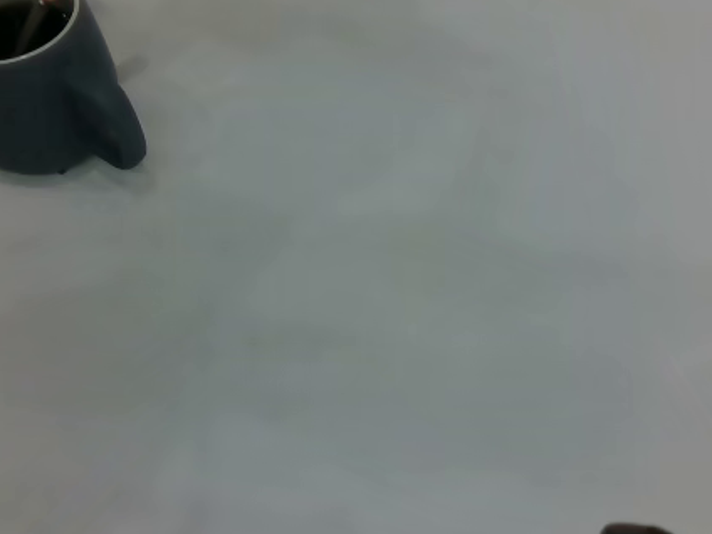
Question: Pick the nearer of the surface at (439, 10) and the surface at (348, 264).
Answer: the surface at (348, 264)

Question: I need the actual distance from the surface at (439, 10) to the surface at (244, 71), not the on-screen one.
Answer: ~13.4 cm

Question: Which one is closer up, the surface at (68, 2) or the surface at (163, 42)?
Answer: the surface at (68, 2)

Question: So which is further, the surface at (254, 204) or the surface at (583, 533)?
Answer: the surface at (254, 204)

